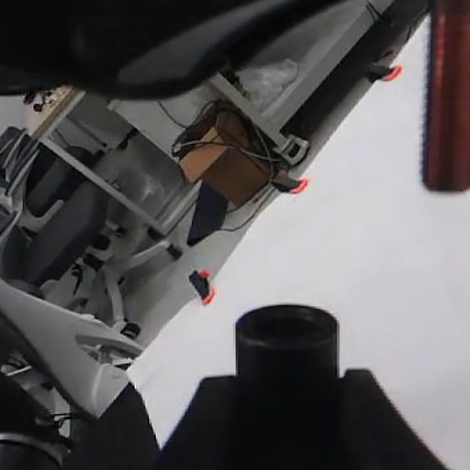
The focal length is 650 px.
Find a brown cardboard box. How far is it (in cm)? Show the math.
Pixel: (229, 171)
Edge pixels: (201, 127), (244, 202)
Size in pixels = √((244 − 201)² + (202 − 127)²) = 86 px
Physical size ≈ 39.0 cm
Distance from the camera = focal length × physical size / size in pixels = 650 × 39.0 / 86 = 294.8 cm
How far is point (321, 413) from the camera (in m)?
0.11
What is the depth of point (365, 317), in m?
0.47
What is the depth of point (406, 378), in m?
0.41
